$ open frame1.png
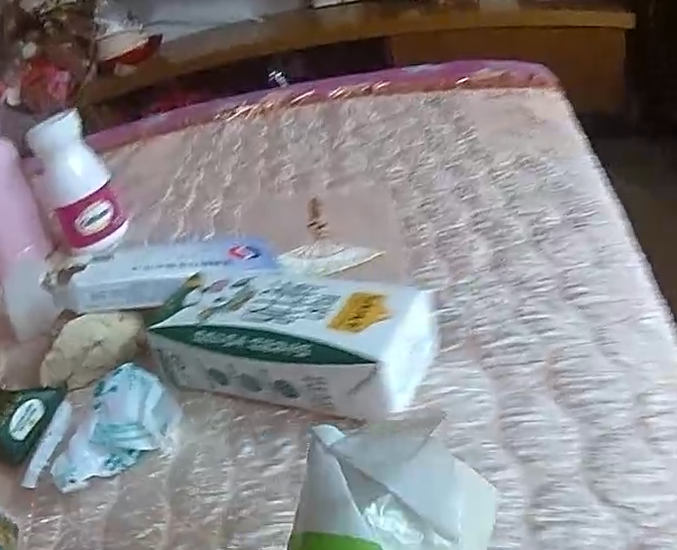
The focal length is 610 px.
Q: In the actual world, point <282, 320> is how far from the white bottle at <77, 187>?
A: 25.8 centimetres
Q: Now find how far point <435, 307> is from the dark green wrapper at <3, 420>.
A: 21.9 centimetres
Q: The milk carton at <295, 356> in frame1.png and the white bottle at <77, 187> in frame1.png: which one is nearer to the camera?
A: the milk carton
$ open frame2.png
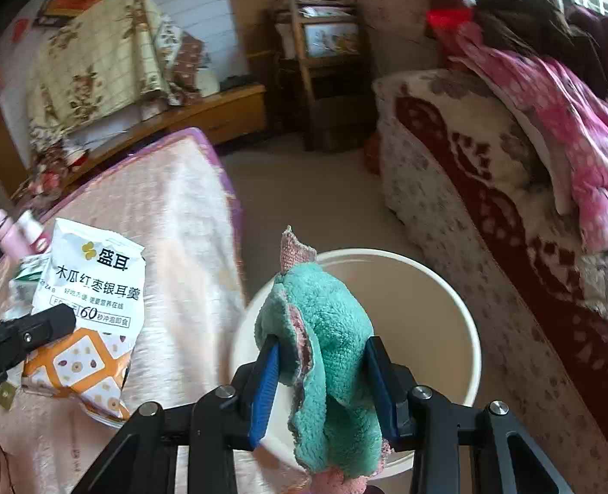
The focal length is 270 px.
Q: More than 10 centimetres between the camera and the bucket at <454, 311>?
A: yes
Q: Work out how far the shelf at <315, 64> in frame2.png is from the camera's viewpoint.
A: 105.5 centimetres
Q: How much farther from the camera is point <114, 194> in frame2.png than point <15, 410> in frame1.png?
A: 17.7 centimetres
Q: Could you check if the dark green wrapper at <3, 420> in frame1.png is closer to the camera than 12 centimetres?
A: no
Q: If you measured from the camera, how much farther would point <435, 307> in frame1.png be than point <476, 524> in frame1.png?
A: 19.0 centimetres
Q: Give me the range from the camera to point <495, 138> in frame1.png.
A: 47.0 centimetres
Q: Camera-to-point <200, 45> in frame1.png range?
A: 149.7 centimetres
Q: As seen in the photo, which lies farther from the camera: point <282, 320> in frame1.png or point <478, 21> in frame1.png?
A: point <478, 21> in frame1.png
